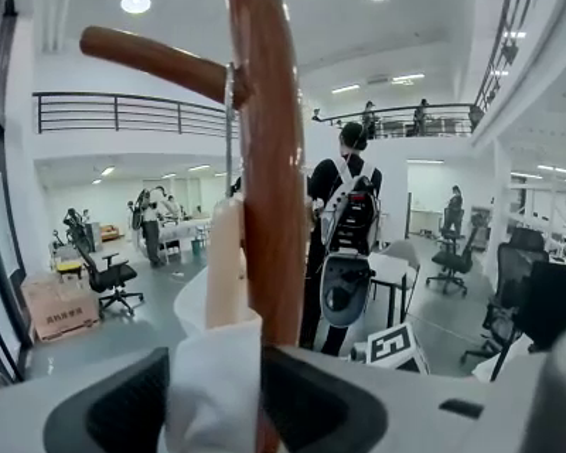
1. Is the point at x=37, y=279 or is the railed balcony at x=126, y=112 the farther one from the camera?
The railed balcony at x=126, y=112
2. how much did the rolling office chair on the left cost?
Can't tell its price from a photo.
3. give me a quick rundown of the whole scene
It's a bright, white-walled indoor workspace with a railed upper level, office chairs, tables and boxes on the floor. Several people are standing around, some of them up behind the railing. A glossy brown branching pole and a white, cloth-like item fill much of the foreground.
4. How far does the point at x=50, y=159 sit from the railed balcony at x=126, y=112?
1.84 m
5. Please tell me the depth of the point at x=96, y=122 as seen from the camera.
2.93 m
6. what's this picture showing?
A wide-angle view of a two-level indoor workspace with people standing around, seen past a glossy brown pole close to the camera.
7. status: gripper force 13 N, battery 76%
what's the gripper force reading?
13 N
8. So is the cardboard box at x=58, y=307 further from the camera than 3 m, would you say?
No
